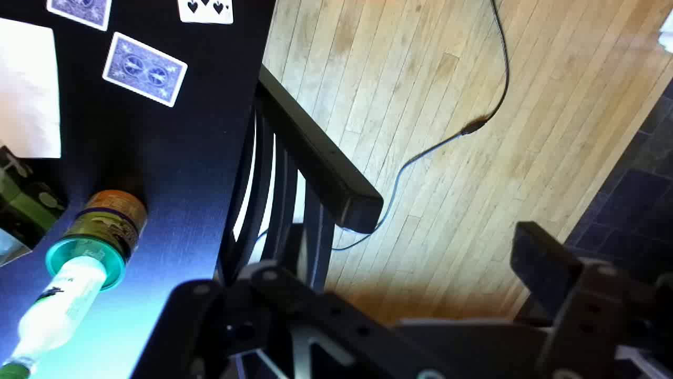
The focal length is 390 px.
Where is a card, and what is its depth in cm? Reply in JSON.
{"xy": [143, 70], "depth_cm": 50.3}
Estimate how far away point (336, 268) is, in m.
1.722
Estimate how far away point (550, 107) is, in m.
1.551
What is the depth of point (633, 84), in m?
1.573
